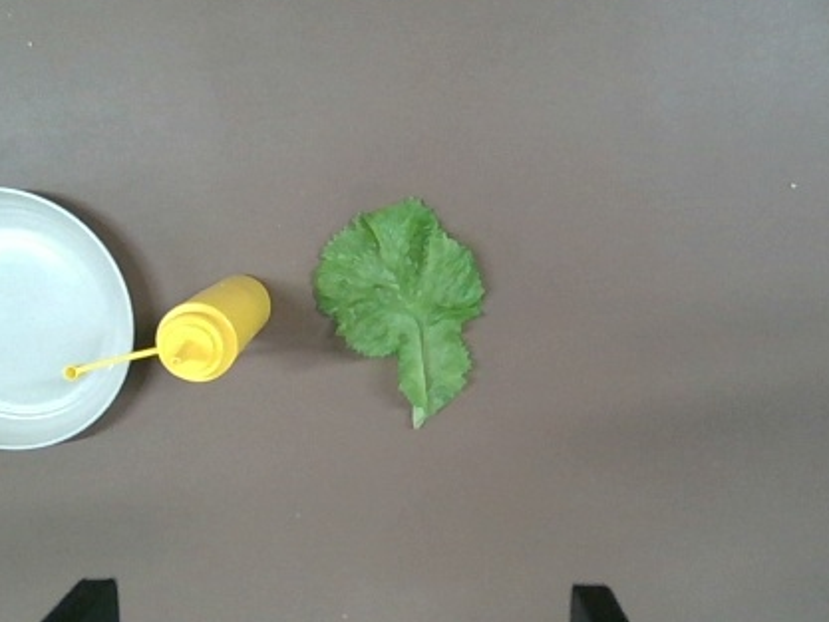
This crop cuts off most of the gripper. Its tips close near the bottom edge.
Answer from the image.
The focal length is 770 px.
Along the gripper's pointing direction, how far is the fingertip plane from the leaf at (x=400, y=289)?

411 millimeters.

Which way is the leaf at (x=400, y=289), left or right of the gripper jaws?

Right.

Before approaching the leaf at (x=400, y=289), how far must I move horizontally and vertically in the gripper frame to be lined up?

13 millimeters to the right, then 38 millimeters up.

